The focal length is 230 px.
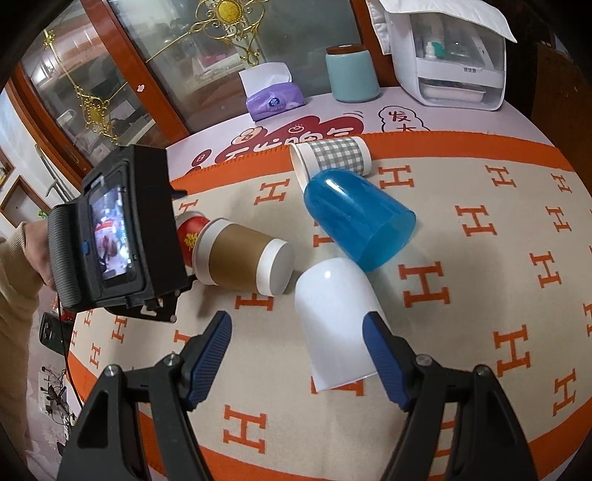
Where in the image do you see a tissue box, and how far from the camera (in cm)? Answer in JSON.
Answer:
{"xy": [272, 94], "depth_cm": 43.4}

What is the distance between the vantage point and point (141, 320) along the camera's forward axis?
0.873 ft

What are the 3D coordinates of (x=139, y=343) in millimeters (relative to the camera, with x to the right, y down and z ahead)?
(-225, 127, 247)

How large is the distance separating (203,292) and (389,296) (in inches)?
8.23

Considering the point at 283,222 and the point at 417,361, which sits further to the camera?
the point at 283,222

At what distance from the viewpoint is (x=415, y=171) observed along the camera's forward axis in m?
0.26

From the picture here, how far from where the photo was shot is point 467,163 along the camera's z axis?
239 millimetres

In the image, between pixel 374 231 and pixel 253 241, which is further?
pixel 253 241

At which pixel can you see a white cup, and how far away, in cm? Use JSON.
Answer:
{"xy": [337, 318], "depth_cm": 14.2}

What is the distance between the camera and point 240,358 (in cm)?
20.3

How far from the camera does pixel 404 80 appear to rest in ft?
1.13

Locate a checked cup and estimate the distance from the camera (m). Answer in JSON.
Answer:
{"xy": [333, 155], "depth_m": 0.232}

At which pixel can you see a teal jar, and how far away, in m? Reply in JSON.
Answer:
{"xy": [352, 72], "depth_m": 0.344}

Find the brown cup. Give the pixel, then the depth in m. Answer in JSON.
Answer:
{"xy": [244, 259], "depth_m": 0.194}

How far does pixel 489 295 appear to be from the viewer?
0.512ft

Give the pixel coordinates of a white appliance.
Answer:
(448, 63)

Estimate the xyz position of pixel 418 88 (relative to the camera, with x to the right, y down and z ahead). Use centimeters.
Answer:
(24.0, -33.0, 31.0)

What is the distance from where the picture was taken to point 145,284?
0.12 m

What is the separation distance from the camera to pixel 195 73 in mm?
449

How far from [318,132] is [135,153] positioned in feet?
1.12

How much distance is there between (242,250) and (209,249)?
0.112ft

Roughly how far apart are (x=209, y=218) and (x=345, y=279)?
0.25 metres
